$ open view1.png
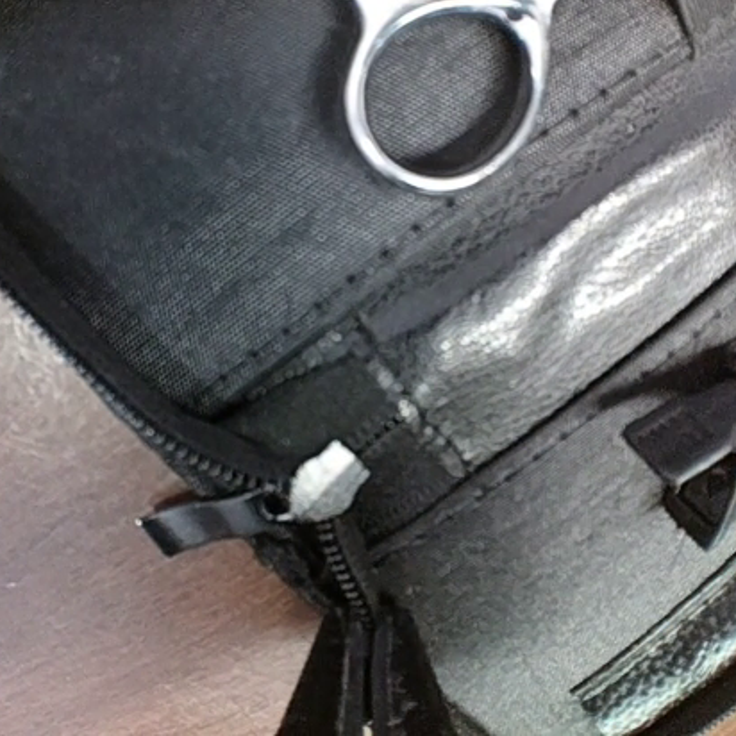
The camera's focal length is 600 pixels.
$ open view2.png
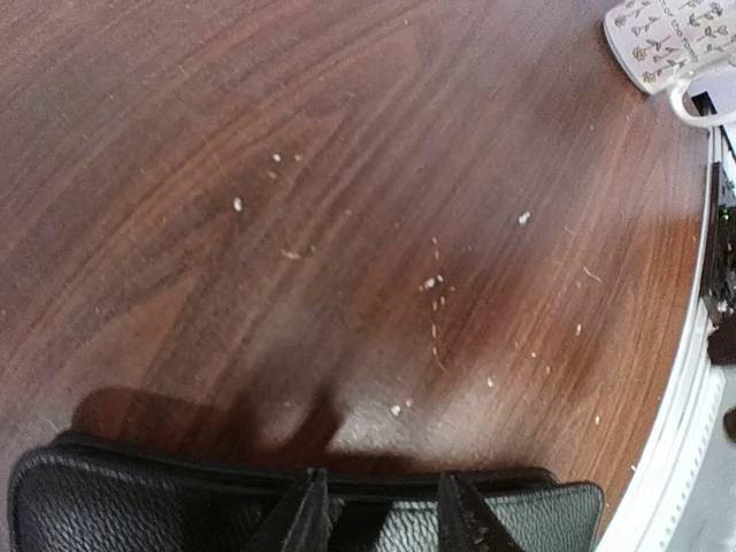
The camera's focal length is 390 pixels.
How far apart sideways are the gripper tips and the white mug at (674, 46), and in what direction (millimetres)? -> Right by 226 millimeters
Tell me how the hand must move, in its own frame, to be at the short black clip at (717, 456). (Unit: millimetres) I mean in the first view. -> Right by 52 millimeters / up by 37 millimeters / back by 1 millimeter
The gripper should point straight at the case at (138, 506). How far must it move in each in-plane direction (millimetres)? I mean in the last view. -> Left by 66 millimeters / down by 1 millimeter
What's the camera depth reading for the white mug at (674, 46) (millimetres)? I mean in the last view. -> 197 millimeters
